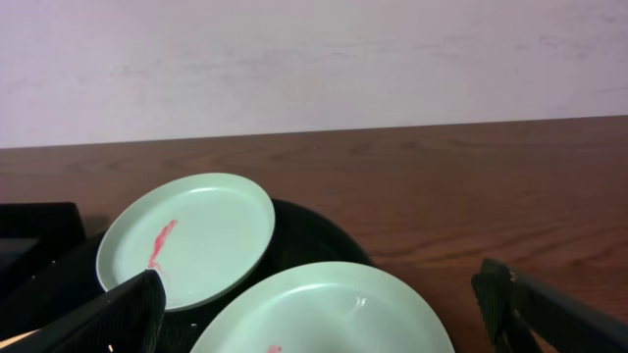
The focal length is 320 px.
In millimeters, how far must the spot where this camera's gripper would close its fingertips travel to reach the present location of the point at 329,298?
192

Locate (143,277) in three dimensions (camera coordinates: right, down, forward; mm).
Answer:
(-46, 29, 88)

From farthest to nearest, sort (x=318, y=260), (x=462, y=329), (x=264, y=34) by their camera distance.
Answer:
(x=264, y=34), (x=318, y=260), (x=462, y=329)

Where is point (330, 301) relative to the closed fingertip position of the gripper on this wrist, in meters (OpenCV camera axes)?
(0.016, 0.073, 0.175)

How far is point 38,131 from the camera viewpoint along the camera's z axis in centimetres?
66.4

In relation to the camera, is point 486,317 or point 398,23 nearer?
point 486,317

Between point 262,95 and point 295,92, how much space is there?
0.063 m

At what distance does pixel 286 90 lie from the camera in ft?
1.943

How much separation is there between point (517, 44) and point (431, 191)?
1.079ft

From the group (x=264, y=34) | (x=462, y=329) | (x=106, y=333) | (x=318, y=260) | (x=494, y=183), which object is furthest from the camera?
(x=264, y=34)

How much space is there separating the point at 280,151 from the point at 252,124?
0.103 metres

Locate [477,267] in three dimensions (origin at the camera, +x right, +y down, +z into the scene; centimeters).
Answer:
(16.3, 9.0, 31.0)

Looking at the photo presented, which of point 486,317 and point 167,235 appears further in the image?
point 167,235

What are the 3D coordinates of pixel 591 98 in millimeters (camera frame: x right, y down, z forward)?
(507, -139, 571)

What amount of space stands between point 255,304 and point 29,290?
0.230m

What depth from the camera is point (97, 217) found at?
43.6 centimetres

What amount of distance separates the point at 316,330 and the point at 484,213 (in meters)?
0.252

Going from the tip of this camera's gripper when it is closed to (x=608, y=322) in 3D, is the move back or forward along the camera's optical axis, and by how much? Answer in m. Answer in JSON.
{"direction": "back", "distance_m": 0.035}

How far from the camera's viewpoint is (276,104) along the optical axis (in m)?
0.605

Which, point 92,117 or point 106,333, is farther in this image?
point 92,117

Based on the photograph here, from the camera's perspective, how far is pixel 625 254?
12.19 inches

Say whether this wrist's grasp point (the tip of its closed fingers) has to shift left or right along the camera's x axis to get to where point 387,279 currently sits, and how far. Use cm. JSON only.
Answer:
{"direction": "right", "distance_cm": 6.4}

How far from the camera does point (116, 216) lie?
0.435 meters

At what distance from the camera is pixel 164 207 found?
0.389m

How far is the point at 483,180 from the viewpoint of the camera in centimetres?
43.6

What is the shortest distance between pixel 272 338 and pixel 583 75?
0.664m

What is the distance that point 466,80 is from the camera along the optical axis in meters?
0.571
